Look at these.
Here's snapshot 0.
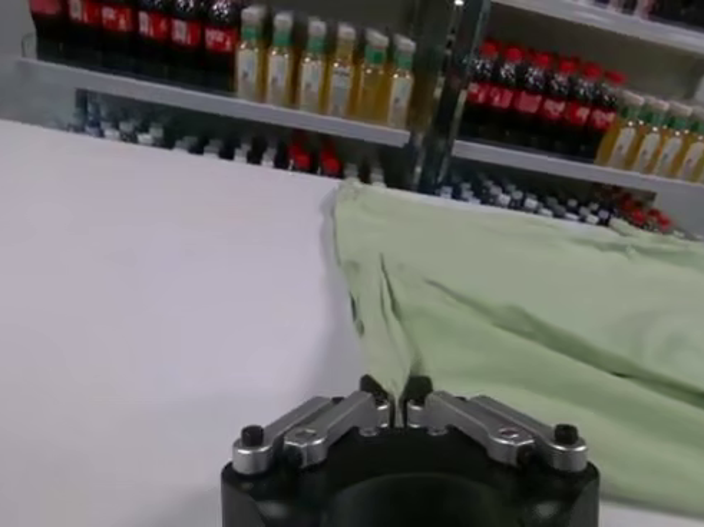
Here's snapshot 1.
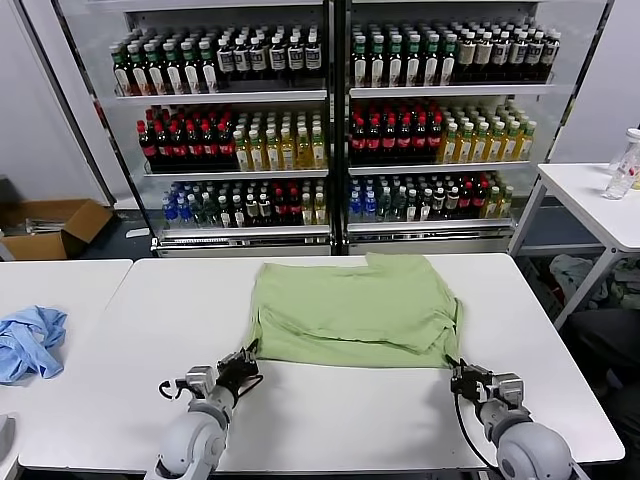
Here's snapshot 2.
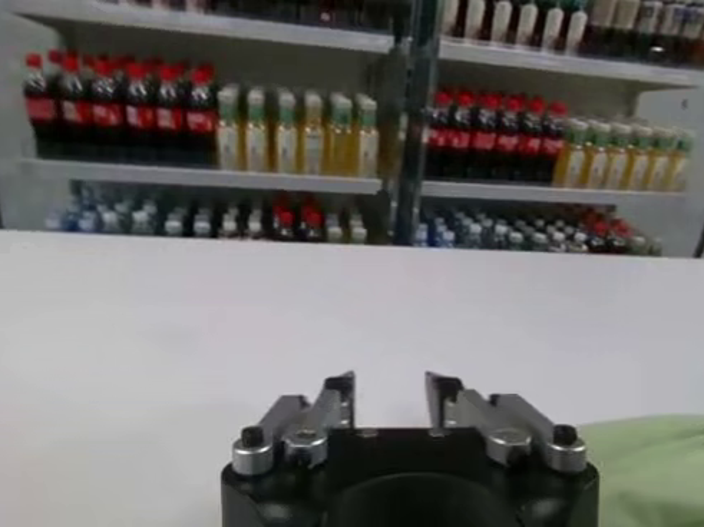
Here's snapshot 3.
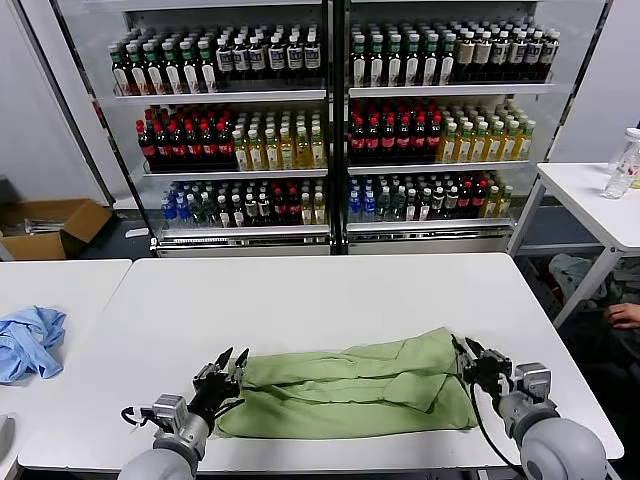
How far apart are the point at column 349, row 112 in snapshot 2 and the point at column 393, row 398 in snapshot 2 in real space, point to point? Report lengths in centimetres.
104.3 cm
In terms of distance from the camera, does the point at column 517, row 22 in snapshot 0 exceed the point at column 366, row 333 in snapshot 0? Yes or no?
Yes
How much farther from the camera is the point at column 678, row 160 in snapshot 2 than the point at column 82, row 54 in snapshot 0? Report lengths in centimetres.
32.8 cm
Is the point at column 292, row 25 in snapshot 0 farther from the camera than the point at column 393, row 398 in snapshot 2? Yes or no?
Yes
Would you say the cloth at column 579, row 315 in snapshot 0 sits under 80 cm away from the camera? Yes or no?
Yes
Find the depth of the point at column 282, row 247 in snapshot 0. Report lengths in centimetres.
35.3 cm
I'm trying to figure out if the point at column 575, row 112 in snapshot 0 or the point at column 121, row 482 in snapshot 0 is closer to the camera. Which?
The point at column 121, row 482 in snapshot 0
